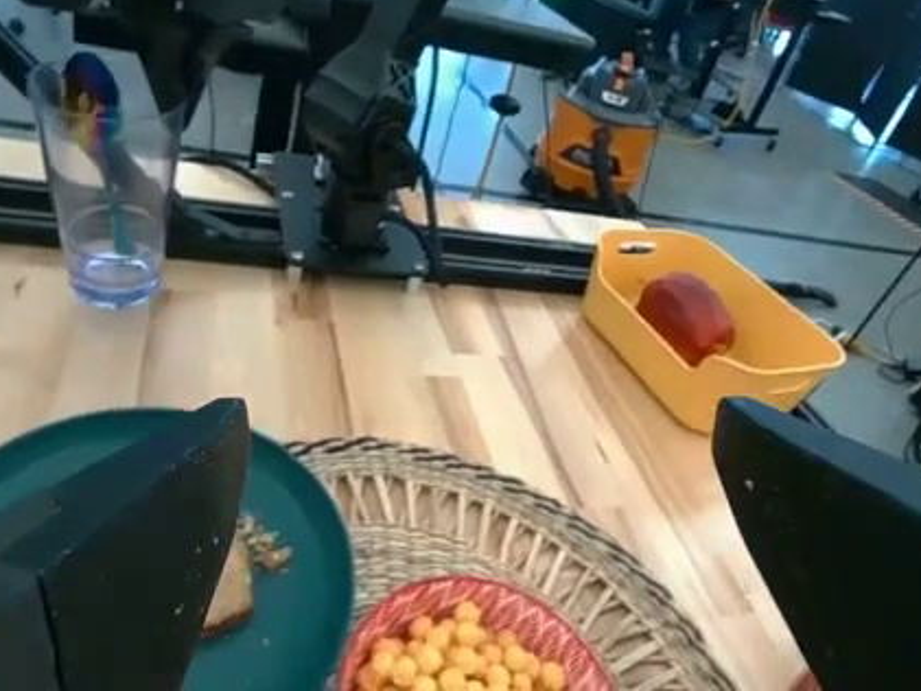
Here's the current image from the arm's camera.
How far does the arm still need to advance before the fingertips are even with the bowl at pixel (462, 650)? 13.3 cm
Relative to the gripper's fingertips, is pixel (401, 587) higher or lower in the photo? lower
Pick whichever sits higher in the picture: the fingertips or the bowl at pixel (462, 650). the fingertips
